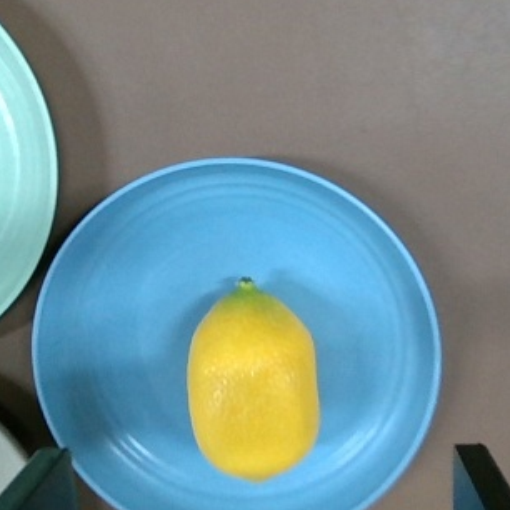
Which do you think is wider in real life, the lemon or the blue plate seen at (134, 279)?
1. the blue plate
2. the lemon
1
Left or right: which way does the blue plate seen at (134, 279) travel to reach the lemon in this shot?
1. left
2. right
2
